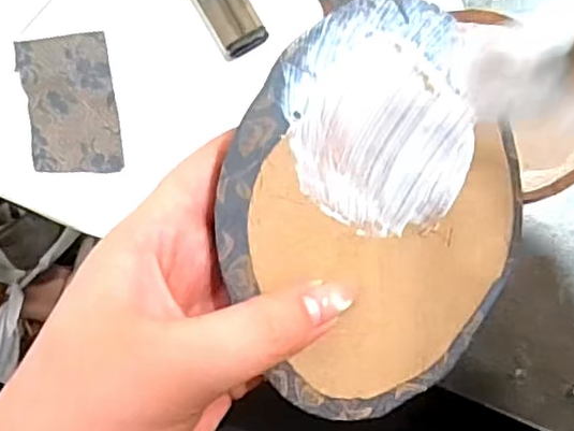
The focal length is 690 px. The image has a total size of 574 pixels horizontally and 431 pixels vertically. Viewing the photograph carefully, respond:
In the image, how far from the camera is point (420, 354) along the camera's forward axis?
22.3cm

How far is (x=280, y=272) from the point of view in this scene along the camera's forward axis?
0.724ft

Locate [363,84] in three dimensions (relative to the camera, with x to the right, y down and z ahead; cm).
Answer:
(2.3, -4.0, 21.2)

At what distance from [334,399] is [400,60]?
109 millimetres

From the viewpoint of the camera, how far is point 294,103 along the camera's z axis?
21.2cm

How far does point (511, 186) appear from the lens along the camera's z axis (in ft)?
0.706

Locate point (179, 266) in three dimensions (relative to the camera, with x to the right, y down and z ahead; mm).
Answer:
(-35, 17, 223)

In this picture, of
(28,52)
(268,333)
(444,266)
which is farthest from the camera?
(28,52)

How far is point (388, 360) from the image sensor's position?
22.4 centimetres

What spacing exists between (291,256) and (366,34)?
0.234 feet

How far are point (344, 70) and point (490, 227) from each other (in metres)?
0.066

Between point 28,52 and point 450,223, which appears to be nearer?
point 450,223

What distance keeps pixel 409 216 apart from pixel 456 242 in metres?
0.017

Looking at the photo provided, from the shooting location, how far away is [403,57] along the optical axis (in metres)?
0.210

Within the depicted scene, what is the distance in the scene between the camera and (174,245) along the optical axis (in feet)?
0.722

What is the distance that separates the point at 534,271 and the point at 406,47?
178 mm

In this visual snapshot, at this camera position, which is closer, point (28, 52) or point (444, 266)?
point (444, 266)

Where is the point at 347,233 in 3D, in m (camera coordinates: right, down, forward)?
(0.018, 0.006, 0.219)

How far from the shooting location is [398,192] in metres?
0.216

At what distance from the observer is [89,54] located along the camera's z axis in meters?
0.349

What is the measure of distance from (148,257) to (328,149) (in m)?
0.066

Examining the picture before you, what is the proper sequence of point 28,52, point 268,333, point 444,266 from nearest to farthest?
point 268,333 → point 444,266 → point 28,52
